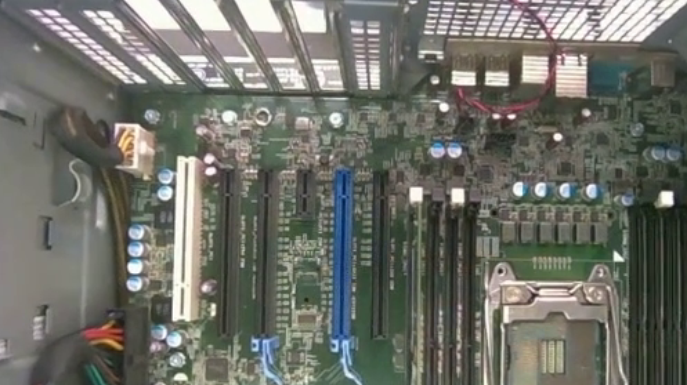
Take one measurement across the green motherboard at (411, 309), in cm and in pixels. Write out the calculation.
Actual size ~ 27.4 cm
Edges: (152, 315), (650, 304)
Size in the image = sqrt((650 - 152)**2 + (315 - 304)**2) = 498 px
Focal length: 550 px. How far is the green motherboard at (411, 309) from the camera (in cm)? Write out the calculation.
Depth = focal length * actual size / size in the image = 550 * 27.4 / 498 = 30.3 cm
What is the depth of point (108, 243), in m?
0.285
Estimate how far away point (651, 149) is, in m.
0.306
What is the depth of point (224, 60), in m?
0.256
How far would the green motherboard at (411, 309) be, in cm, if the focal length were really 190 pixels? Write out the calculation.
Depth = focal length * actual size / size in the image = 190 * 27.4 / 498 = 10.5 cm
